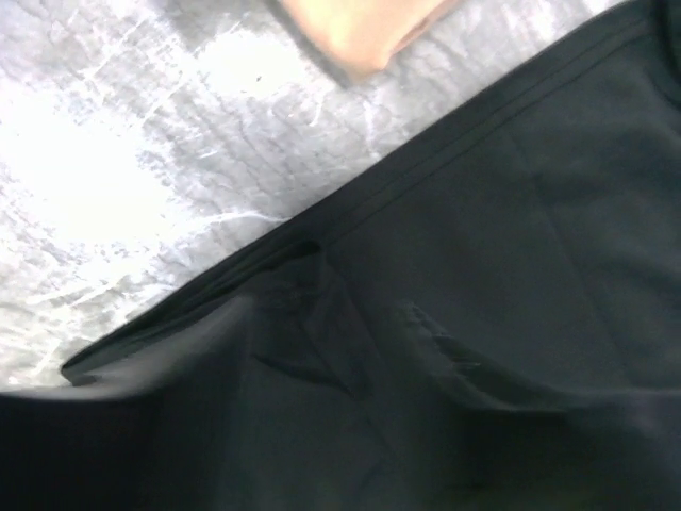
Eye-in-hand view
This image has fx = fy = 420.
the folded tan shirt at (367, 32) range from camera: 138mm.
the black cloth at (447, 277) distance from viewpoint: 207mm.
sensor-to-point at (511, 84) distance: 184mm.
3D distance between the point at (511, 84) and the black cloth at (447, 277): 92mm.
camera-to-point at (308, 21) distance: 141mm.
